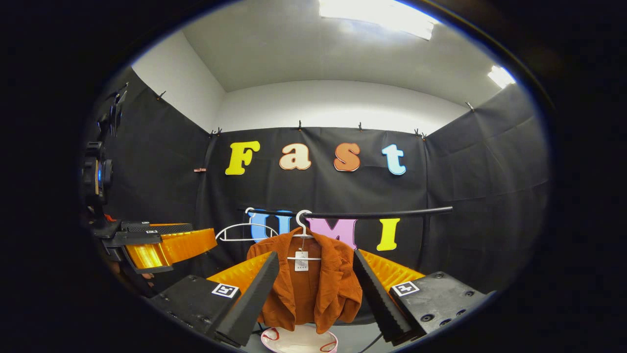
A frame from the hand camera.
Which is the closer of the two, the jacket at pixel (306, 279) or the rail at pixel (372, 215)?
rail
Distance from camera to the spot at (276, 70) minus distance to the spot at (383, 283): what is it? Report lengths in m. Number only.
1.59
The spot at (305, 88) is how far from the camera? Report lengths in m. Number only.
1.89
